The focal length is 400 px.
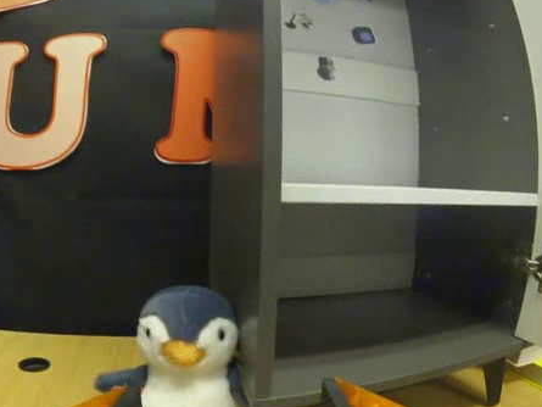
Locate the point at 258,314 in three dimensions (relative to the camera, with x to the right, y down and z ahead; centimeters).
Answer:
(-0.8, 10.2, 30.4)

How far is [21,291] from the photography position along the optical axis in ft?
2.09

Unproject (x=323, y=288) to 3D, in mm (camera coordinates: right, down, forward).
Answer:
(85, 150, 597)

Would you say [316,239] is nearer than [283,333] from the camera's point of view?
No

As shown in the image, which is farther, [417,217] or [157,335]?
[417,217]

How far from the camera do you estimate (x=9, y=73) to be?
0.60 m

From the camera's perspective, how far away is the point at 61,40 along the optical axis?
62.3 cm

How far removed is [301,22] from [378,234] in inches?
16.70

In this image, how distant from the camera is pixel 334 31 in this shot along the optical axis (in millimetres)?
620

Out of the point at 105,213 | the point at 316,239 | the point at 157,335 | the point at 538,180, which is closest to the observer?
the point at 157,335

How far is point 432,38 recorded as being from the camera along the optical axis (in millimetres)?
599

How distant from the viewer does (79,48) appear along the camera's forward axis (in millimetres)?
634

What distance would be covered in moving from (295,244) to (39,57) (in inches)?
24.73

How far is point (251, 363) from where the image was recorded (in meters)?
0.32

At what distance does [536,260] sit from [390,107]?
38.6cm

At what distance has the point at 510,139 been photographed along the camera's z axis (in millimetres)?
453

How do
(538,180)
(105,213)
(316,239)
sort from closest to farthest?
1. (538,180)
2. (316,239)
3. (105,213)

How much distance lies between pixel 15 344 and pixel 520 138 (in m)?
0.89

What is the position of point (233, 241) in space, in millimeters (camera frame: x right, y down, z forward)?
(-40, 46, 409)

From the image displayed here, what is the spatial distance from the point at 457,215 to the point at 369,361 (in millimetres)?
298

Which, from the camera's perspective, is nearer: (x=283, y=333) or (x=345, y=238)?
(x=283, y=333)

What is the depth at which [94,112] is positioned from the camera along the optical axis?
651 mm

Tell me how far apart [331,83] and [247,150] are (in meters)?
0.35
